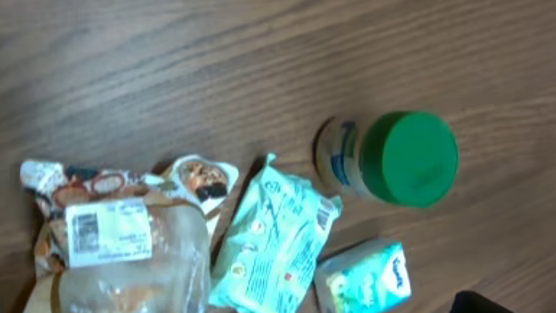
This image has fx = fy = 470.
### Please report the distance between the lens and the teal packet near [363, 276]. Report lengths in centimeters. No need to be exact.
37cm

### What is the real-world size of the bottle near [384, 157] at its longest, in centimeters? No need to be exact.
10cm

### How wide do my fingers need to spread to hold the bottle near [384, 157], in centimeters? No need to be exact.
6cm

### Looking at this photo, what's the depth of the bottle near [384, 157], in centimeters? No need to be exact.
31cm

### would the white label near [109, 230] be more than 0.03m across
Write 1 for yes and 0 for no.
1

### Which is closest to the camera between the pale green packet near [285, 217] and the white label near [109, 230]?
The white label

